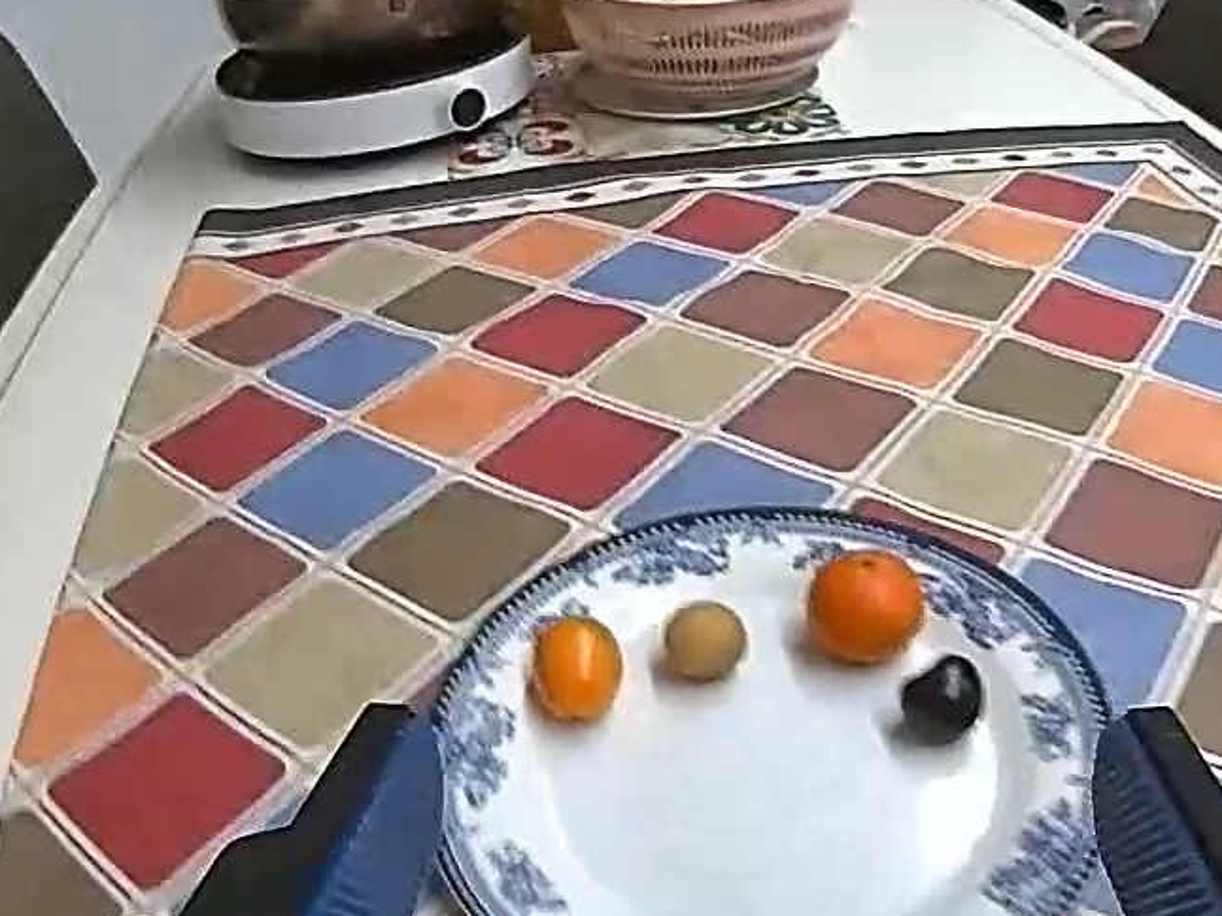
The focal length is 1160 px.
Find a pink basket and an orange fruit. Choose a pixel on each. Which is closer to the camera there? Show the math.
Pink basket: pixel (660, 42), depth: about 78.1 cm
Orange fruit: pixel (869, 605), depth: about 38.1 cm
Depths: 38.1 < 78.1
Closer: orange fruit
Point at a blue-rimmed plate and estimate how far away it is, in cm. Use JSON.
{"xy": [743, 860], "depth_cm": 32.7}
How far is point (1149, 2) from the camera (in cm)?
195.6
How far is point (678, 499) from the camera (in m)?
0.475
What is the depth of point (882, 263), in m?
0.651
